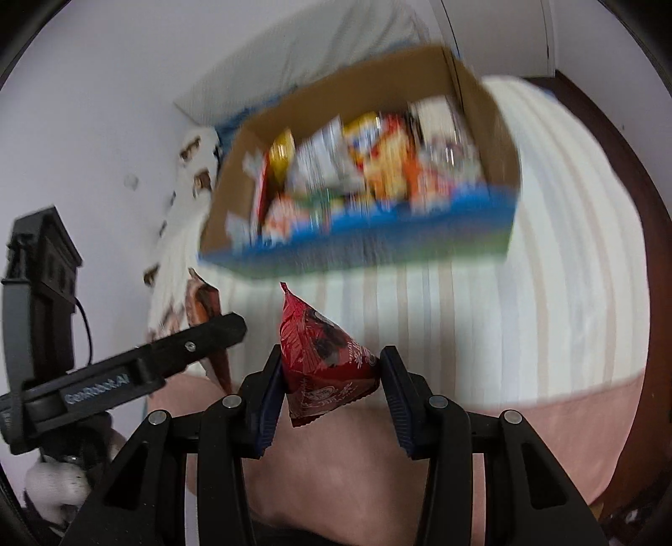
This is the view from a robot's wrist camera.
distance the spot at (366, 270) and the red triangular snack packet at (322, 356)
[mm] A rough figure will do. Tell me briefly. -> About 186 millimetres apart.
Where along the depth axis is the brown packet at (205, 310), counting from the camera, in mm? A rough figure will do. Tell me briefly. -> Its depth is about 142 millimetres.
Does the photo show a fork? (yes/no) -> No
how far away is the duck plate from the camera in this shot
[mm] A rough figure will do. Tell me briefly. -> I can't find the duck plate in this picture.
